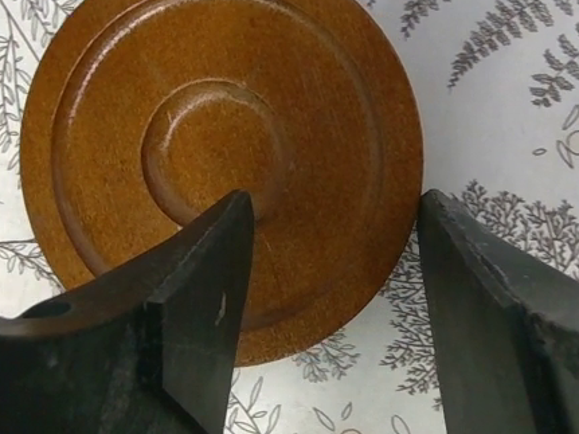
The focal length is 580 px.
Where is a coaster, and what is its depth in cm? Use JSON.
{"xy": [219, 85], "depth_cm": 15.3}
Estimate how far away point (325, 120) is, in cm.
14.8
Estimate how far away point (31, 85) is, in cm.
15.8
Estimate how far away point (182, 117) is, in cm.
15.6
